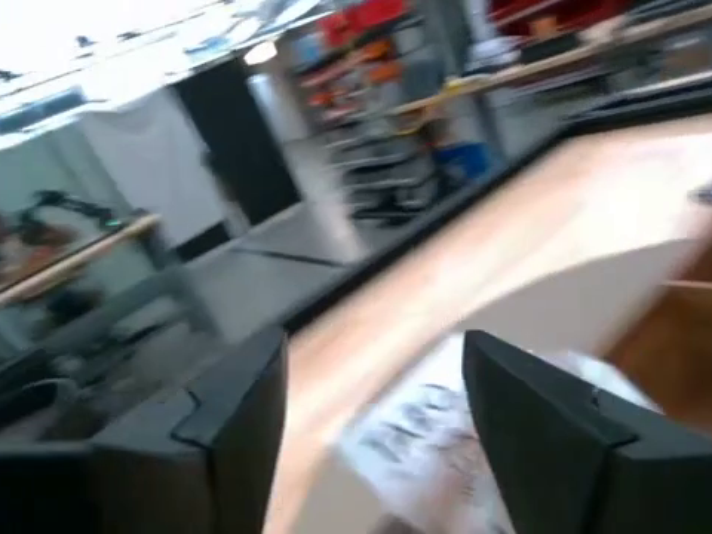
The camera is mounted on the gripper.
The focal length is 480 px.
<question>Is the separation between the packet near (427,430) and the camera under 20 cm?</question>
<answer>Yes.</answer>
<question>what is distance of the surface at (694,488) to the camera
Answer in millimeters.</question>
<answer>47</answer>
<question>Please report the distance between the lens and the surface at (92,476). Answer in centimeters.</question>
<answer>3.5</answer>
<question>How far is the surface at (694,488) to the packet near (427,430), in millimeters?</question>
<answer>97</answer>
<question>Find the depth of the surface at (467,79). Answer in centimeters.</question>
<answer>229.7</answer>
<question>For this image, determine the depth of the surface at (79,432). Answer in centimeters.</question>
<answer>23.6</answer>
